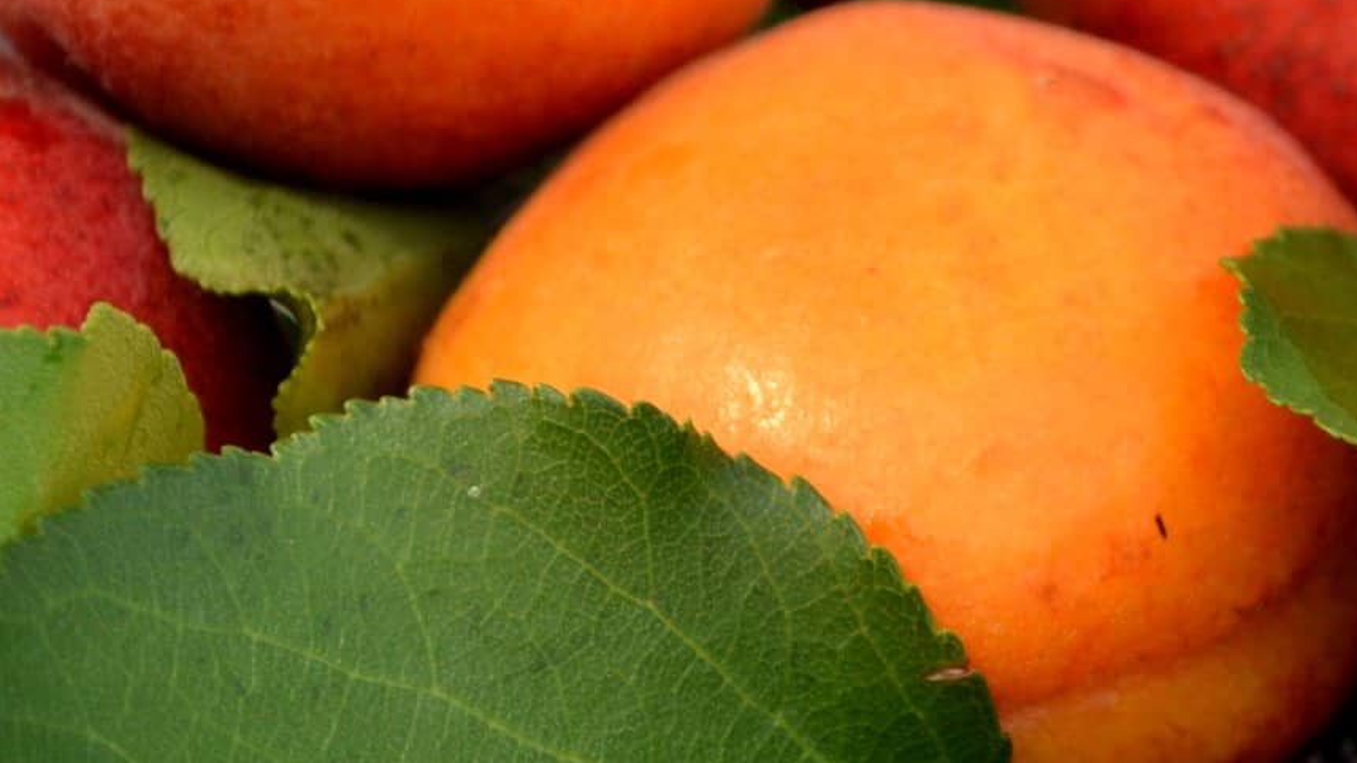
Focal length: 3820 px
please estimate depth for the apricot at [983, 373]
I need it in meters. 0.182 meters or so.
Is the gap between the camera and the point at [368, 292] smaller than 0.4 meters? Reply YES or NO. YES.
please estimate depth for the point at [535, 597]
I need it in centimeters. It's about 17.8 centimeters away.
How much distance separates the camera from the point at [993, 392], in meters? Approximately 0.182 meters.
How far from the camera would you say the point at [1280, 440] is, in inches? That's 7.4 inches.
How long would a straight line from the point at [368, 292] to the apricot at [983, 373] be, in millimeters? Estimated: 35 millimeters.
